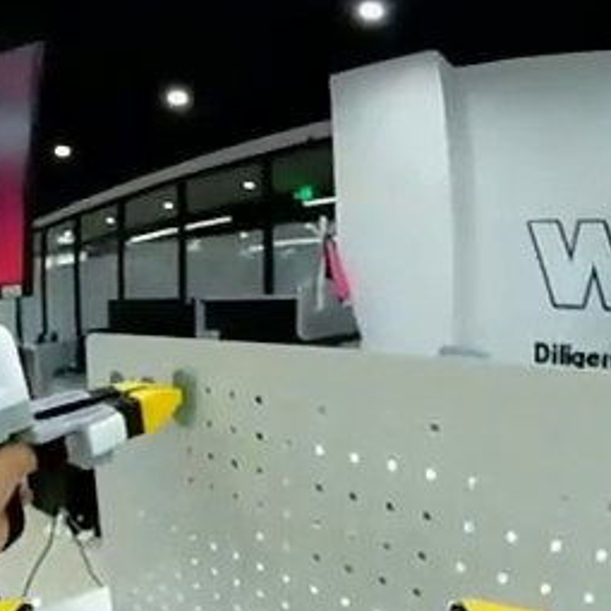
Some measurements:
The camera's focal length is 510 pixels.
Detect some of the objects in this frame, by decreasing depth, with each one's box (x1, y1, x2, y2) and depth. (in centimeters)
1. black computer monitor: [201, 297, 300, 345], 362.9 cm
2. black computer monitor: [108, 300, 196, 338], 312.0 cm

